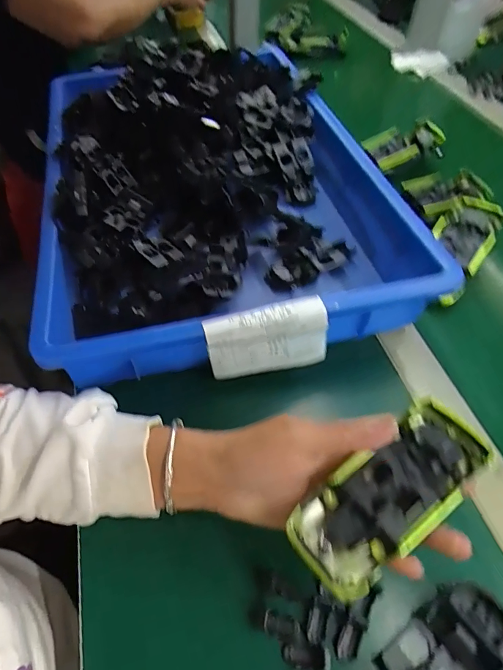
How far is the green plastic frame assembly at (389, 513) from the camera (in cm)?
25.6
